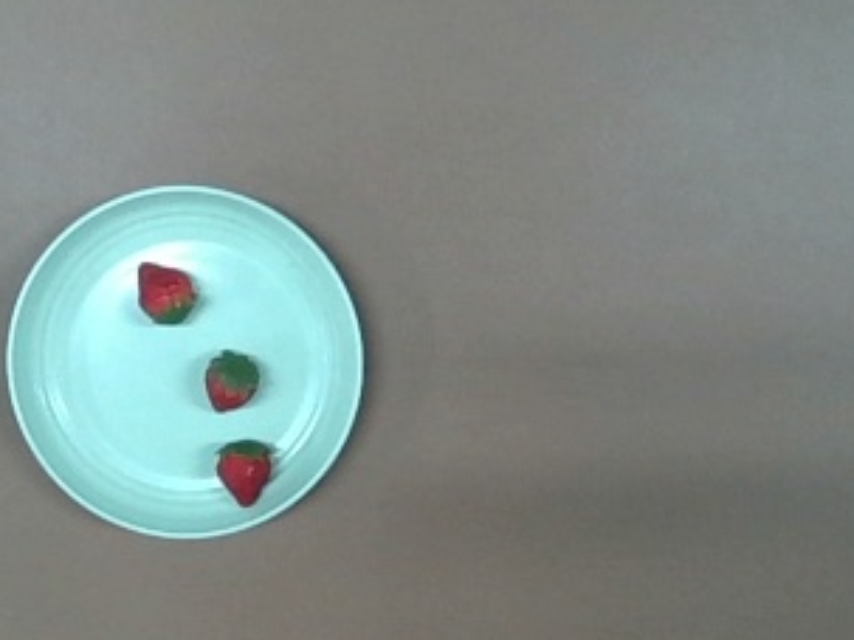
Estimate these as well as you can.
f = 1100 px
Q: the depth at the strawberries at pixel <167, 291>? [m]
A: 0.598 metres.
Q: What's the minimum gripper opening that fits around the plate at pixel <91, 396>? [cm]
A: 20.0 centimetres.
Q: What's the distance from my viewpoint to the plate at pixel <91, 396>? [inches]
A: 24.9 inches.
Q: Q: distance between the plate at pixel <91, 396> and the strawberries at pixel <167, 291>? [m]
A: 0.083 metres.
